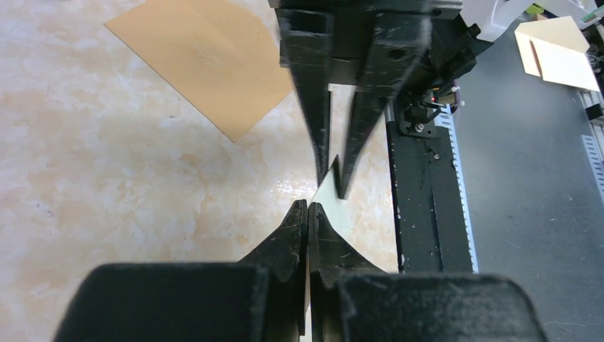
> I need the distance between the fingertips and the thin white strip at (443,121).
17.6 in
